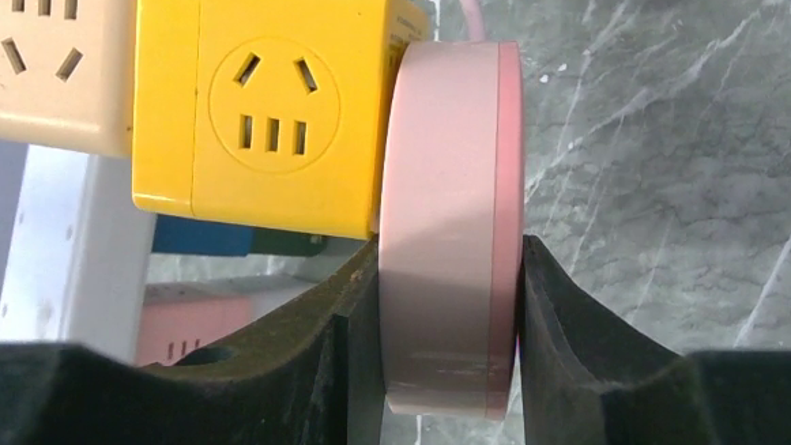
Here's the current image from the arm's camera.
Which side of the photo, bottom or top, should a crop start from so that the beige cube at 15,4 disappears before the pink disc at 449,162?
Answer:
top
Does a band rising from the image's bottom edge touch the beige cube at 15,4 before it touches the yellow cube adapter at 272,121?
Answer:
no
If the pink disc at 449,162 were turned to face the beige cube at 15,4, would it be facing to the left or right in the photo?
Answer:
left
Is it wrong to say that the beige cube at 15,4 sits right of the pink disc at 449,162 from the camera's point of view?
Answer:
yes
